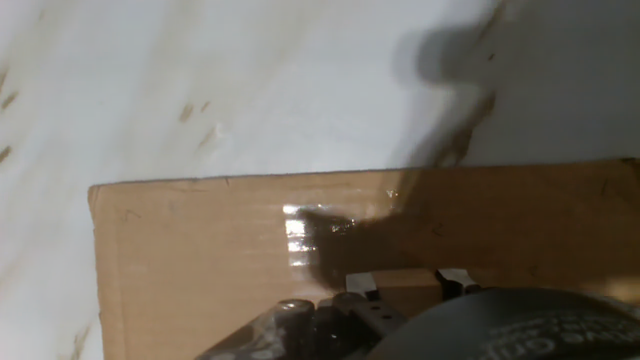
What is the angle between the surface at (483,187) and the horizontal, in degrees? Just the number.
2
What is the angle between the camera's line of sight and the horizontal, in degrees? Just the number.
84
